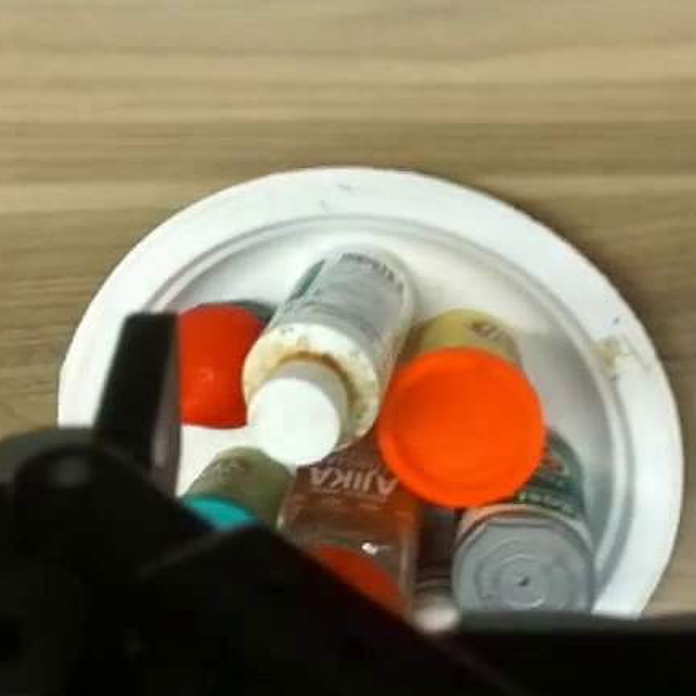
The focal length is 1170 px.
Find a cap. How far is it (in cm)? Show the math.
Pixel: (458, 421)
Opposite edges: (443, 504), (482, 350)
Size in the image = √((482 − 443)² + (504 − 350)²) = 159 px
Real size ≈ 5.1 cm
Distance = focal length × real size ÷ size in the image = 1170 × 5.1 ÷ 159 = 37.5 cm
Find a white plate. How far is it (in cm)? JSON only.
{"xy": [231, 248], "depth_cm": 41.2}
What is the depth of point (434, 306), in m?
0.41
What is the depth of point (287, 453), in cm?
31.5
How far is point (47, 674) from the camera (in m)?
0.12
